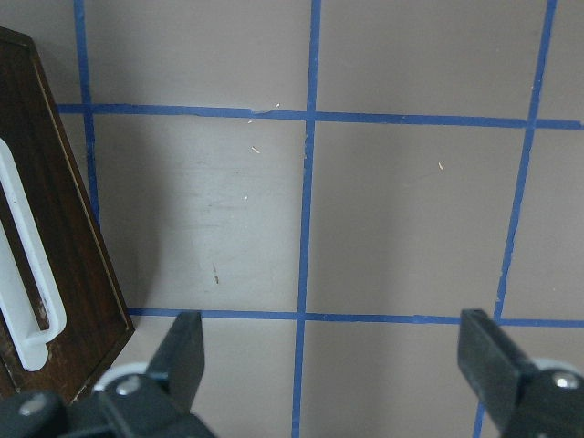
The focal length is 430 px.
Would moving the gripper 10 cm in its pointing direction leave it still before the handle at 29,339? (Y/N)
Y.

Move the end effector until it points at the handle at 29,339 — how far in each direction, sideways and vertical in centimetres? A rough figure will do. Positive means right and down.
-22, 9

